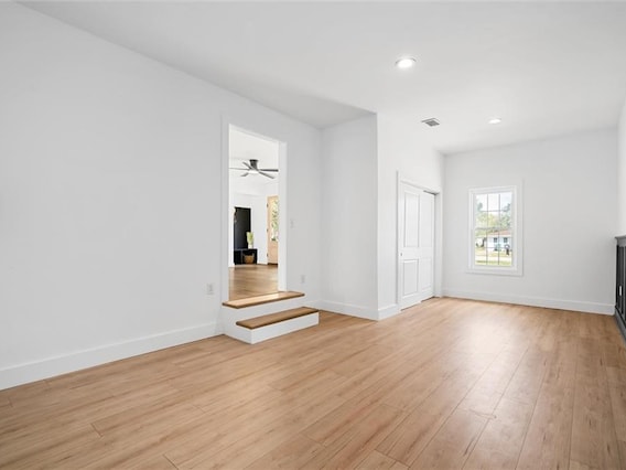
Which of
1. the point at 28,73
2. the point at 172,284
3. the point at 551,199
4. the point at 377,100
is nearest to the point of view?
the point at 28,73

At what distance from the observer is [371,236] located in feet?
15.2

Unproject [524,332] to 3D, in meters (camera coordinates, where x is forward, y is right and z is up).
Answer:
(3.92, 2.48, -1.15)

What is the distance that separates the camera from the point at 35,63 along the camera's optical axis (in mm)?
2586

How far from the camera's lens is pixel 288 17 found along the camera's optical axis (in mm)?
2547

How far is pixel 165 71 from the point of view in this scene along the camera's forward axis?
335 centimetres

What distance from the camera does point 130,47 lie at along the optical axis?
3.06m

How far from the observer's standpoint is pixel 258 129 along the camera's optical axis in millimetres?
4281

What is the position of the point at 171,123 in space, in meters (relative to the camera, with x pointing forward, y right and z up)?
(3.40, -1.43, 1.13)

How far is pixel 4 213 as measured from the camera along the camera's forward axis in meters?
2.44

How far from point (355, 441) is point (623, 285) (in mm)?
4176

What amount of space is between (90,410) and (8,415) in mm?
471

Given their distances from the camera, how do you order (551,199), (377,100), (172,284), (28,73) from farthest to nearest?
(551,199) > (377,100) > (172,284) > (28,73)

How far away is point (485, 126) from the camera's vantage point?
492cm

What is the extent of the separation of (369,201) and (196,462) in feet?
12.0

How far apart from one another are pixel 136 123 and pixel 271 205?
8795 mm

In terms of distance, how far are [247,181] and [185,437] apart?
403 inches

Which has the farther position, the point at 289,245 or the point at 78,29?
the point at 289,245

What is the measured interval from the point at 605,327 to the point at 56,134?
622 cm

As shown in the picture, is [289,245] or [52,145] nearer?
[52,145]

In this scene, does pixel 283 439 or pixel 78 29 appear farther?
pixel 78 29

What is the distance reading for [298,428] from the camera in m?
1.93

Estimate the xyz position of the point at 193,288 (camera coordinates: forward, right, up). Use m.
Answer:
(3.58, -1.27, -0.57)
